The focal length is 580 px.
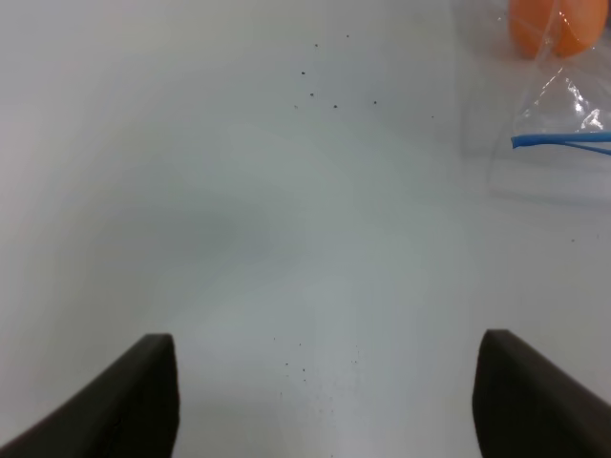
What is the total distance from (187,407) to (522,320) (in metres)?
0.222

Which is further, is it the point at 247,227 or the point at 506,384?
the point at 247,227

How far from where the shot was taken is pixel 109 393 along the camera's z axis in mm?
95

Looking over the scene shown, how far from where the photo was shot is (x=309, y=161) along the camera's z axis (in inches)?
17.48

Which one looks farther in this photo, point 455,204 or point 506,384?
point 455,204

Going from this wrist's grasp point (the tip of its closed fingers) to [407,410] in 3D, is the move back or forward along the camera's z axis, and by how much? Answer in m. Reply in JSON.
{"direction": "forward", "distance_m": 0.228}

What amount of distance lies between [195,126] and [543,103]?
28.5 cm

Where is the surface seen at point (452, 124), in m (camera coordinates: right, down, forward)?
(0.114, -0.087, 0.468)

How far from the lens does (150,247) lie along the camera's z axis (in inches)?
15.80

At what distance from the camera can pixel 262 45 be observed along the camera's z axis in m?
0.506

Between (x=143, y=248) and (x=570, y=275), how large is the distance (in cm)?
29.6

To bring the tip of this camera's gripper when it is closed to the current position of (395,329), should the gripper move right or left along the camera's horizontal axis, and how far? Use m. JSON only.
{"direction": "right", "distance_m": 0.052}

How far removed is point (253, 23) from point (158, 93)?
112mm

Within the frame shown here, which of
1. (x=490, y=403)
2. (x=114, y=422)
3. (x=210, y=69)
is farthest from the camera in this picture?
(x=210, y=69)

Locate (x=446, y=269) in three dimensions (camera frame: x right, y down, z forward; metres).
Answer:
(0.094, 0.026, 0.402)

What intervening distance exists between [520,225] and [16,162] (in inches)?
14.71

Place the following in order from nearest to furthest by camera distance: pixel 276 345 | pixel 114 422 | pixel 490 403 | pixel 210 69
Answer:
1. pixel 114 422
2. pixel 490 403
3. pixel 276 345
4. pixel 210 69

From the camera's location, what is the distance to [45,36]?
19.73 inches

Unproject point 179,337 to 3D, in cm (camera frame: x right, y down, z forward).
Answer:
(-8.3, 6.7, 37.0)

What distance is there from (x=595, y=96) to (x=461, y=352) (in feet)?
0.855

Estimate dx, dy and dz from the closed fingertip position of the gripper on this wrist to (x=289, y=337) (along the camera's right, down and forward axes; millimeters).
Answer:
(-17, 37, 249)

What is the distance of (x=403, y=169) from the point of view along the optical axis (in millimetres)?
444

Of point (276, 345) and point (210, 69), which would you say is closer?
point (276, 345)

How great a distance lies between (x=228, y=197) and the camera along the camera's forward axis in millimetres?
424

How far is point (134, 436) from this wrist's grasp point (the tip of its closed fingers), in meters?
0.042

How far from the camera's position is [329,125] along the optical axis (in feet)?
1.519

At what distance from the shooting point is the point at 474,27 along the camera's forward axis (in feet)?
1.720
